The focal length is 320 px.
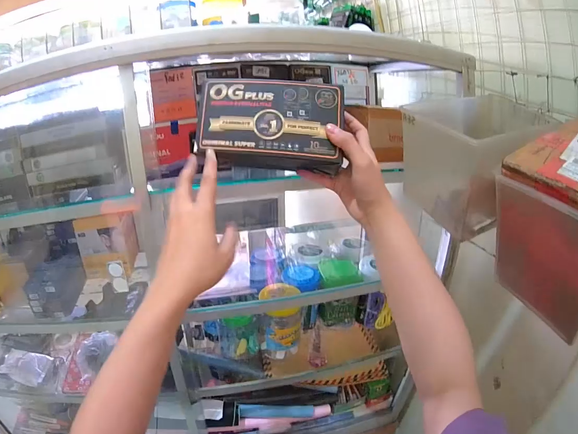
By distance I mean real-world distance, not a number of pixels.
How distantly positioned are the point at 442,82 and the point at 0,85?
86.1 cm

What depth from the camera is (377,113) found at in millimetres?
553

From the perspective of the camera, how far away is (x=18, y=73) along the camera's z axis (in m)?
0.289

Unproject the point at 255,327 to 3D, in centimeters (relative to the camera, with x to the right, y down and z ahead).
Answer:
(-7.3, 25.8, 71.2)

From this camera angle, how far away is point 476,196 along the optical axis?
346 millimetres

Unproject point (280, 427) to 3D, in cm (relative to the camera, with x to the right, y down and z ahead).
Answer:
(0.3, 55.0, 71.5)

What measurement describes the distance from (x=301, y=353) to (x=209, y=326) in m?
0.322

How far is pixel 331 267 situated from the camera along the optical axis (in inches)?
32.33

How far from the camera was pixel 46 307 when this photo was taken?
1.491 ft

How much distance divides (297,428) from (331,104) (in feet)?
2.555

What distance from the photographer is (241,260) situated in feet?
2.617

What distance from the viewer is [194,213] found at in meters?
0.306

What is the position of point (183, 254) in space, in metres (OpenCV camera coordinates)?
(-0.097, 0.035, 0.283)

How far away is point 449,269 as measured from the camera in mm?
632

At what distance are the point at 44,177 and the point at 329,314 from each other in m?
0.716

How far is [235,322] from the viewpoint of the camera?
2.313ft
